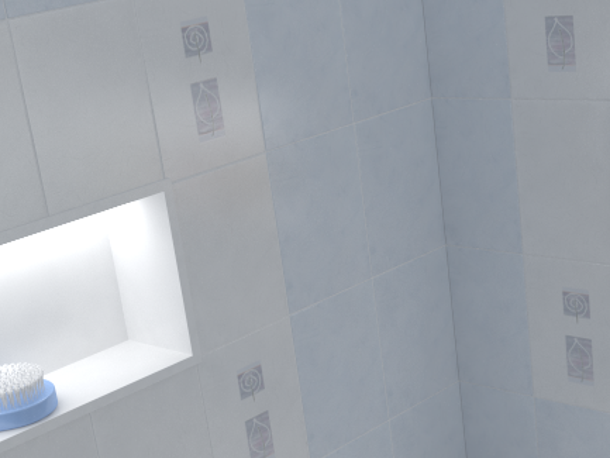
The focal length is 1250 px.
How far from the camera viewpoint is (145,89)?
2207 millimetres

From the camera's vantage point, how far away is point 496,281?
9.08ft

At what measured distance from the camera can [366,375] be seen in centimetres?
269

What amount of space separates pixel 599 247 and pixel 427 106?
0.49 metres

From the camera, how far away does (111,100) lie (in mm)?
2157

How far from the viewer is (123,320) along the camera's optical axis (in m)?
2.45

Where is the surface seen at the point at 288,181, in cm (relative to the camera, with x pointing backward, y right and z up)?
(-247, -3, 9)

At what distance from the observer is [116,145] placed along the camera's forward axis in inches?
85.5

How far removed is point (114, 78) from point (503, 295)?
1053 millimetres

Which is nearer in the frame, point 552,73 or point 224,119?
point 224,119

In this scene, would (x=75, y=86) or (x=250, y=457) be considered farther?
(x=250, y=457)

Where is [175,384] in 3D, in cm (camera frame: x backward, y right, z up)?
(-231, -24, -29)

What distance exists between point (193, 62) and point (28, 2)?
354 mm

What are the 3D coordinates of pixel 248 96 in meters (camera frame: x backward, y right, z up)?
(-2.38, -0.11, 0.25)

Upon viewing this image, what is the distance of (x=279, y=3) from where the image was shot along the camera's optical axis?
2.42 metres

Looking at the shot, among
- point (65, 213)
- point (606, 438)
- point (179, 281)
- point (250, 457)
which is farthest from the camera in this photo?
point (606, 438)

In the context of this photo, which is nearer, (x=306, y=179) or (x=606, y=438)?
(x=306, y=179)

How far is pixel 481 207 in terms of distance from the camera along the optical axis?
9.00 feet

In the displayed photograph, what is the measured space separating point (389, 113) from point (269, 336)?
0.55 metres

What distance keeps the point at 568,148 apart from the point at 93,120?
0.98 m

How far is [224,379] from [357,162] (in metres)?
0.54

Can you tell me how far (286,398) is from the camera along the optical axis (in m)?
2.52

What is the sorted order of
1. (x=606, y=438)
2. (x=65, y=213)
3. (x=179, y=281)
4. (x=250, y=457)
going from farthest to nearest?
(x=606, y=438) > (x=250, y=457) > (x=179, y=281) > (x=65, y=213)
